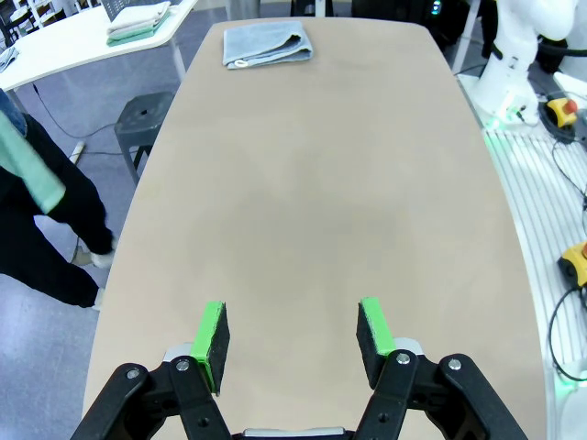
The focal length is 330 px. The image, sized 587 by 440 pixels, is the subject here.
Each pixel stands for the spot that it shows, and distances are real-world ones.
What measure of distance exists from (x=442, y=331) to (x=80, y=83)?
3116 mm

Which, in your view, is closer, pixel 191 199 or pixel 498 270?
pixel 498 270

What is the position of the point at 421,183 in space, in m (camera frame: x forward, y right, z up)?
(0.480, 0.197, 0.065)

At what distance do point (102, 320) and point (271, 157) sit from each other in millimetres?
349

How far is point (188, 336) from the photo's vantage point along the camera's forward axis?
0.38m

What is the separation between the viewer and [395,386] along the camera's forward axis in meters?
0.09

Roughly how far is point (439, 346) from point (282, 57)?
62.3 cm

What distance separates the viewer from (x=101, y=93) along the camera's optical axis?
2170 mm

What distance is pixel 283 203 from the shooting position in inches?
18.46

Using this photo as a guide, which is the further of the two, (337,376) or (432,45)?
(432,45)

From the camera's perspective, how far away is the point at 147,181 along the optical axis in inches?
19.84

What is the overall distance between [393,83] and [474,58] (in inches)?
79.82

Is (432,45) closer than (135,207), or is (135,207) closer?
(135,207)

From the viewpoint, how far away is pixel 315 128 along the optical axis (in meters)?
0.55

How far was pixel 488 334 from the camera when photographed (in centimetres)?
35.6

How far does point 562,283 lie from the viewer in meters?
0.52

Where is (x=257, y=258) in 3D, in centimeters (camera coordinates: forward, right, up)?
(42.6, -4.5, -4.2)

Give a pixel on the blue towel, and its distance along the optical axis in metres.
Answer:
[266,45], 0.666 metres
